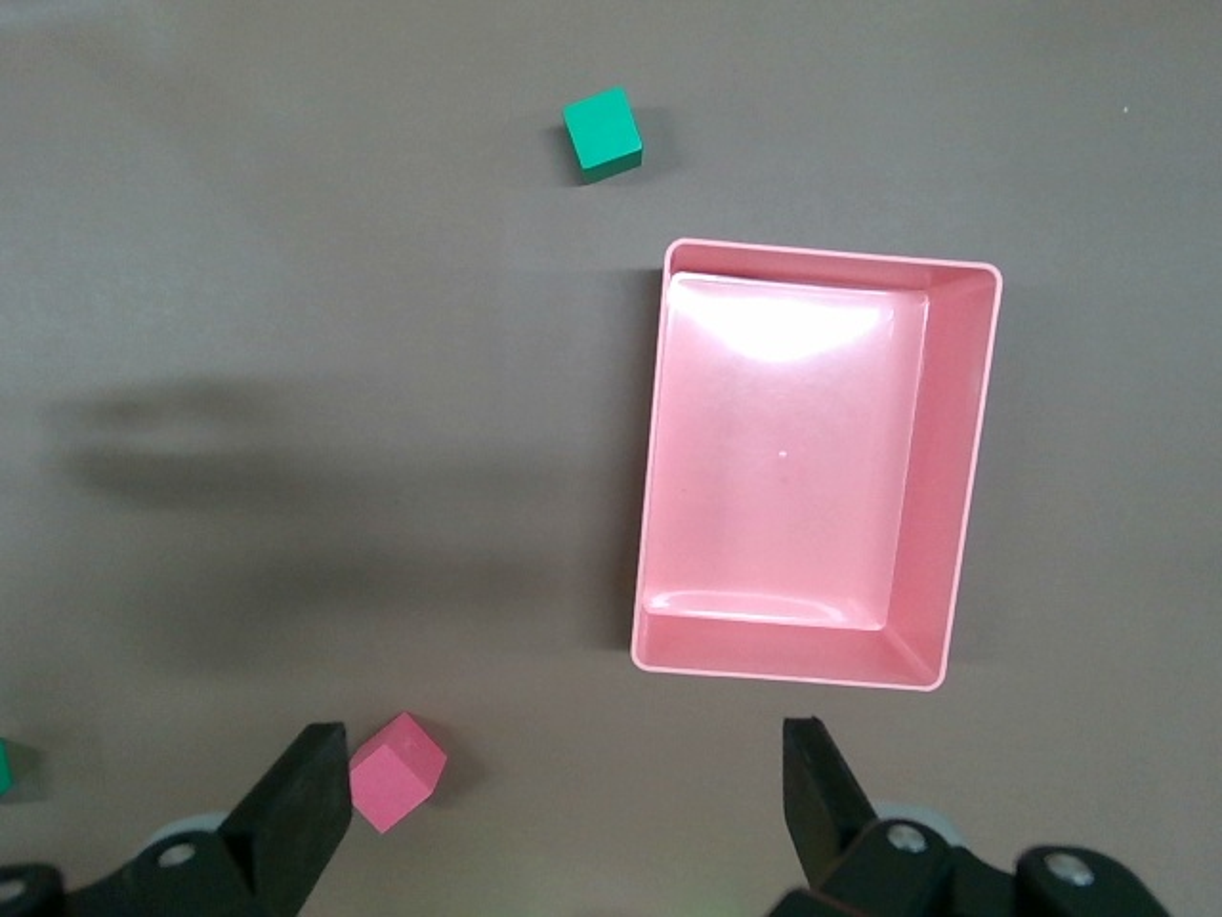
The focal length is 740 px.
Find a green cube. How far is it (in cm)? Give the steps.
Position in the image: (600, 123)
Edges: (574, 144), (634, 125)
Size in the image = sqrt((634 - 574)**2 + (144 - 125)**2) = 63 px
Actual size ~ 4.8 cm
Depth = focal length * actual size / size in the image = 740 * 4.8 / 63 = 56.4 cm
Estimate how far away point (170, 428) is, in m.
0.651
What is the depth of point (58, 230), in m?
0.627
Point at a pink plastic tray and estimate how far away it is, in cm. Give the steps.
Position in the image: (821, 383)
Edges: (651, 452), (970, 480)
Size in the image = sqrt((970 - 651)**2 + (480 - 452)**2) = 320 px
Actual size ~ 25.5 cm
Depth = focal length * actual size / size in the image = 740 * 25.5 / 320 = 59.0 cm
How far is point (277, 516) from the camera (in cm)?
66.1
